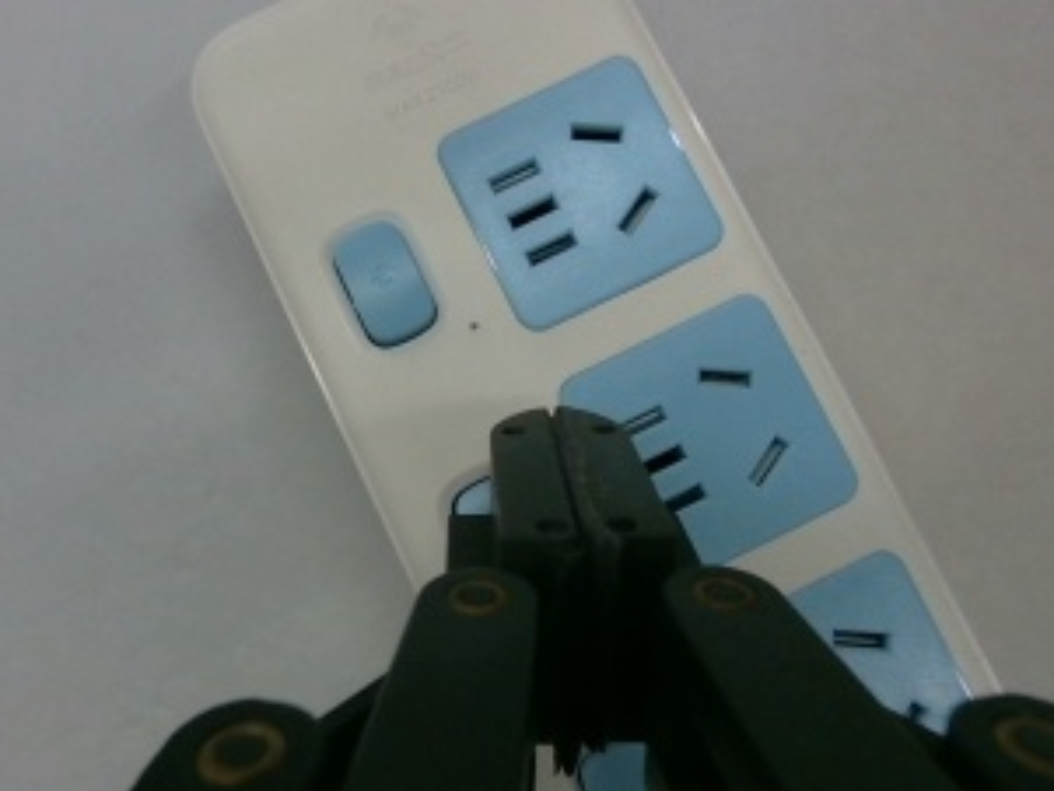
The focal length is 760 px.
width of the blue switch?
About 1.2 centimetres.
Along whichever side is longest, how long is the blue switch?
About 1.8 centimetres.
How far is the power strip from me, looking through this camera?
About 11.8 centimetres.
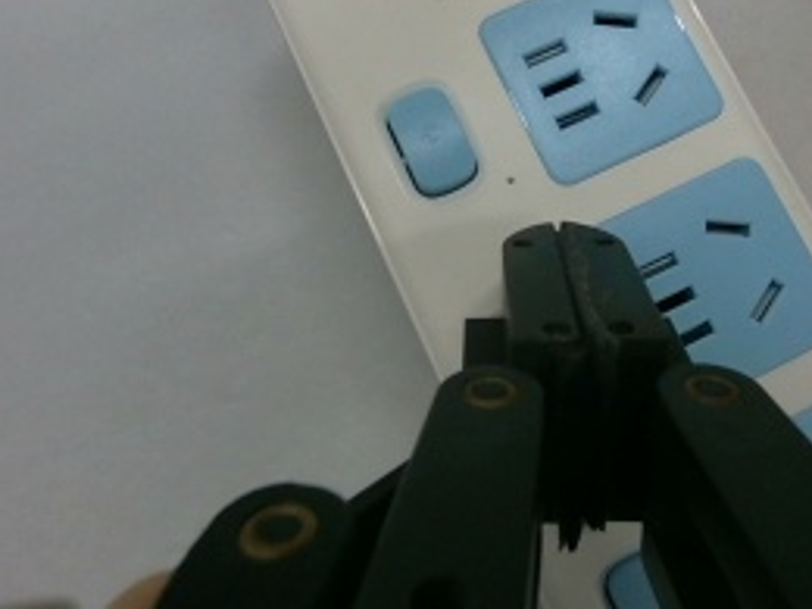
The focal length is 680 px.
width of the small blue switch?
About 1.2 centimetres.
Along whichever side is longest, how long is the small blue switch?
About 1.8 centimetres.
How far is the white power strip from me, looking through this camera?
About 11.7 centimetres.
